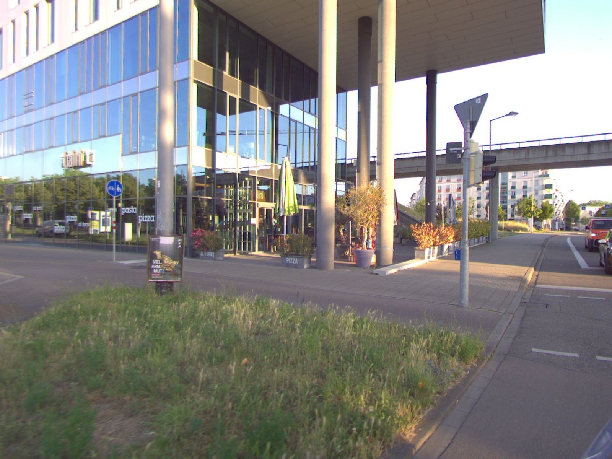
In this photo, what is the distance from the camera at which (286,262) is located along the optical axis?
13087 mm

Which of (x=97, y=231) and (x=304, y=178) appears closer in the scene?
(x=304, y=178)

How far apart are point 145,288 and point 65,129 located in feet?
60.4

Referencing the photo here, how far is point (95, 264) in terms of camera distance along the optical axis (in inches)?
502

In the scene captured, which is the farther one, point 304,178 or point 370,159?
point 304,178

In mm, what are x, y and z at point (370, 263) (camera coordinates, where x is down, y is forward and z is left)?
(1211, 14111, -2442)

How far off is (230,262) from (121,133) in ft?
31.5

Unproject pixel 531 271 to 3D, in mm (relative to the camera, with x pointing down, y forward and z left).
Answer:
(1226, 11294, -6887)

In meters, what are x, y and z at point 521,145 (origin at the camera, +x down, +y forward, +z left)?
(-5.98, 27.45, -16.03)

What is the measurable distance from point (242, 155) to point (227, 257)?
17.0ft

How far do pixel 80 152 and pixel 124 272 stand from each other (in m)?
12.6

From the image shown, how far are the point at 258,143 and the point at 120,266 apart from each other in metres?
9.52

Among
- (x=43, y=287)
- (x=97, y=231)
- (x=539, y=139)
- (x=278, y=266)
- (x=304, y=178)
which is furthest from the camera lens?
(x=97, y=231)

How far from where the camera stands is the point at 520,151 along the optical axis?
27531 millimetres

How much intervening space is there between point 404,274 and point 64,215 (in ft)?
63.7

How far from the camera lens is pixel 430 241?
14.7 metres

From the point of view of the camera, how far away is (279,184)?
15.5m

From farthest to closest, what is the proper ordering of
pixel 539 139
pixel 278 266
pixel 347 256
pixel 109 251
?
1. pixel 539 139
2. pixel 109 251
3. pixel 347 256
4. pixel 278 266

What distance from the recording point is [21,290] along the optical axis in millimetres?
8082

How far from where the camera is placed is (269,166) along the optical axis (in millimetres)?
19899

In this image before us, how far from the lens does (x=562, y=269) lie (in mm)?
12473

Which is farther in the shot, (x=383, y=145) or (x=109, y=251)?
(x=109, y=251)

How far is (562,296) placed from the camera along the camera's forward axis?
8.19 metres
